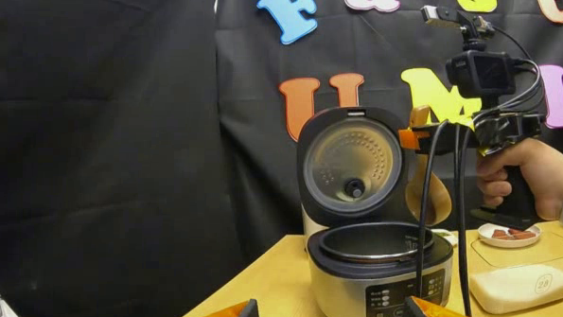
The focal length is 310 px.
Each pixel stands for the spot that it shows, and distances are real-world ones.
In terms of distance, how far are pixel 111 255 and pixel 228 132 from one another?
26.03 inches

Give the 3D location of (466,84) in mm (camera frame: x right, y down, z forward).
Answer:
(192, -94, 270)

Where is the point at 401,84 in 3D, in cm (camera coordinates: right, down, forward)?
(43.4, -31.9, 102.8)

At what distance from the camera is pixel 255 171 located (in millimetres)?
1157

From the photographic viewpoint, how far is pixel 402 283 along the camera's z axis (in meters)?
0.344

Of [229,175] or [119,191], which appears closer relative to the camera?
[119,191]

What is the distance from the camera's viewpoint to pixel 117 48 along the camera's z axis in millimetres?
834

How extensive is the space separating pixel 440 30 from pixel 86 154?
4.356ft

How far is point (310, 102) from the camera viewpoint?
3.650 feet

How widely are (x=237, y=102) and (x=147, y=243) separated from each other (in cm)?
66.4

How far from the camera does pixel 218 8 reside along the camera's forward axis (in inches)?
46.25

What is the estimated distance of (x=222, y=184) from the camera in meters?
1.137

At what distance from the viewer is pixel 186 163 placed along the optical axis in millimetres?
1035

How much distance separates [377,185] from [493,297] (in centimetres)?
33.1

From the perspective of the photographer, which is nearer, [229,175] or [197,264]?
[197,264]

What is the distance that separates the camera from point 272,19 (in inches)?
45.37

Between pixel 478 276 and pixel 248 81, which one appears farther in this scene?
pixel 248 81
